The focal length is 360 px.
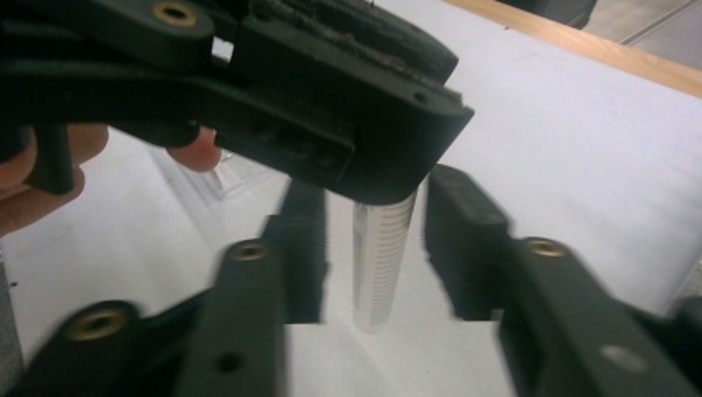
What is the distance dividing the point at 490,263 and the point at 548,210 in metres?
0.19

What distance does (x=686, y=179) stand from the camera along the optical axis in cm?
25.0

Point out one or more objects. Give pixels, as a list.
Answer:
- tube (379, 265)

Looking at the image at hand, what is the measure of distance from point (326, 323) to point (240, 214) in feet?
0.31

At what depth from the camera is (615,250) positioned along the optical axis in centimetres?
21.4

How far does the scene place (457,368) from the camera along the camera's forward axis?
0.17 metres

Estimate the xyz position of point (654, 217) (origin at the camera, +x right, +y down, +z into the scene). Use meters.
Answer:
(0.195, 0.012, 0.229)

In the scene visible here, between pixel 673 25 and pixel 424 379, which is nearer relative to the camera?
pixel 424 379

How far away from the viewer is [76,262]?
0.714ft

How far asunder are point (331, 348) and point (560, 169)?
204mm

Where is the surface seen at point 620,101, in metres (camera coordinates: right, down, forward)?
(0.235, -0.084, 0.311)

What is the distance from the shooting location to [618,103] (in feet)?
1.02

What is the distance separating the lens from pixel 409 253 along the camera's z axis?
0.709 feet

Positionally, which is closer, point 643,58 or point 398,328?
point 398,328

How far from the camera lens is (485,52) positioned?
0.37 meters

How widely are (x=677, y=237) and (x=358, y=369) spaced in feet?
0.69

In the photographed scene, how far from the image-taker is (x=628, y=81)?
0.33 m

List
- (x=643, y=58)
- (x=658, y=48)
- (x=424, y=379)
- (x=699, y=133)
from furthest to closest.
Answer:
(x=658, y=48) > (x=643, y=58) > (x=699, y=133) > (x=424, y=379)
